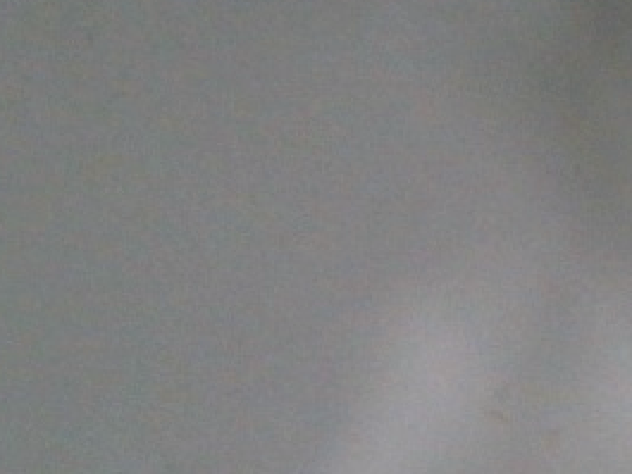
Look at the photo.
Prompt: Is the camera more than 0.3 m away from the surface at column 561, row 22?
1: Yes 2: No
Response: 2: No

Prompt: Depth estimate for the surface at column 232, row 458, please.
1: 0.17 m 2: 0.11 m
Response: 2: 0.11 m

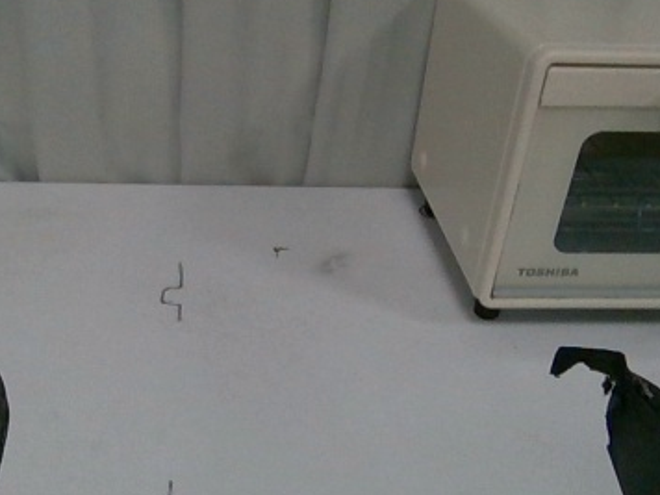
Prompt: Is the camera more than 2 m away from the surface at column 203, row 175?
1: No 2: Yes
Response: 1: No

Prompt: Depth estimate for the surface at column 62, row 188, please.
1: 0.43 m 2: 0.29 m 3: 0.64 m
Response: 3: 0.64 m

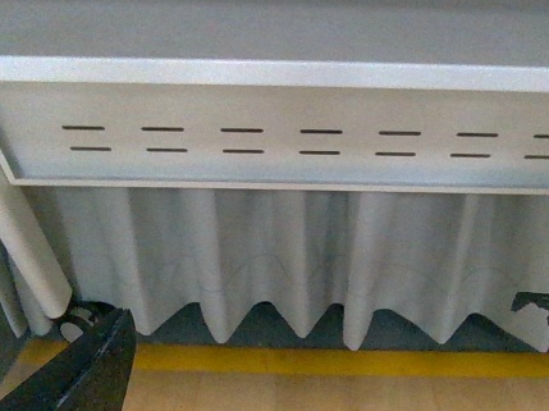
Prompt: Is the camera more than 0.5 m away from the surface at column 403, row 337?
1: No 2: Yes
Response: 2: Yes

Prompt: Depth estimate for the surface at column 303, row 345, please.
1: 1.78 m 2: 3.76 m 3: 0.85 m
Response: 3: 0.85 m

